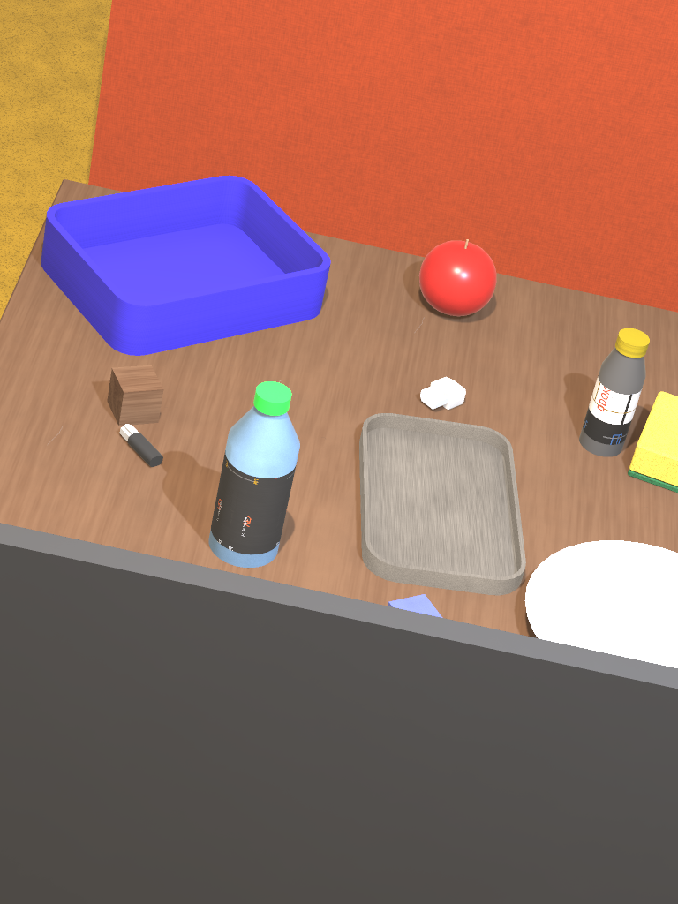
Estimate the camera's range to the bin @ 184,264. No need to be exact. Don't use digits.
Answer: seven feet
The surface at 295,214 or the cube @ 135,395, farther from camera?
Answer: the surface at 295,214
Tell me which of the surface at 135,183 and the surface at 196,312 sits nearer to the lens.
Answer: the surface at 196,312
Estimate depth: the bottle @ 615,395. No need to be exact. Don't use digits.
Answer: seven feet
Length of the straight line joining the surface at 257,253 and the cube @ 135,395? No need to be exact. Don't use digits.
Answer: one foot
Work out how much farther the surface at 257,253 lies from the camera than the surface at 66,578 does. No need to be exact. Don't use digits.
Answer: three feet
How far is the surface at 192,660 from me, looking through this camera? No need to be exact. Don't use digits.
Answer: five feet
